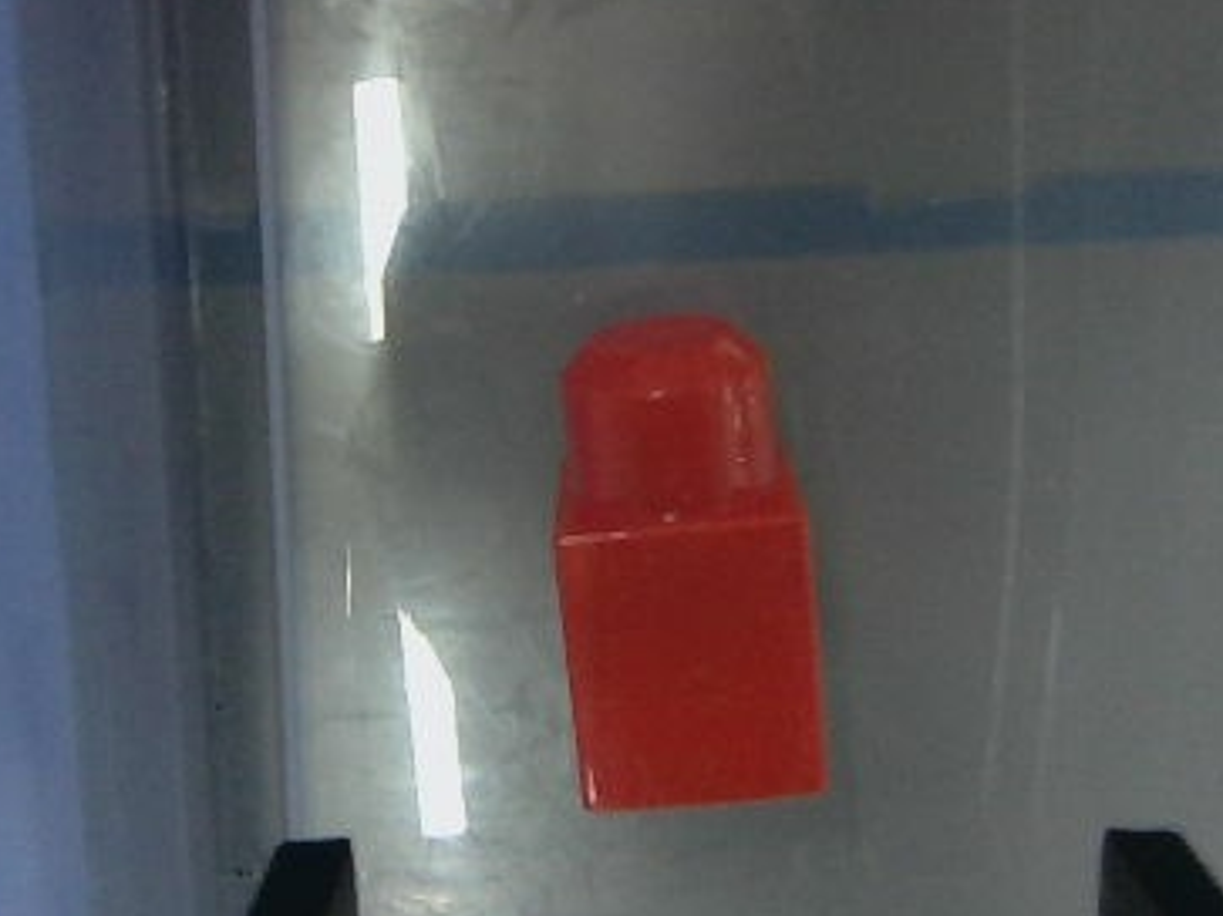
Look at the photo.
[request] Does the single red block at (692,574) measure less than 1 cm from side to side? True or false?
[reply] false
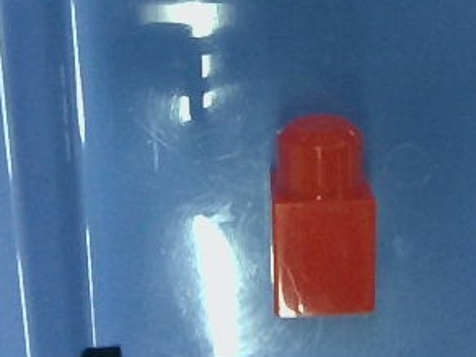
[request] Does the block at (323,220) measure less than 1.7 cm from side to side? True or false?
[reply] false
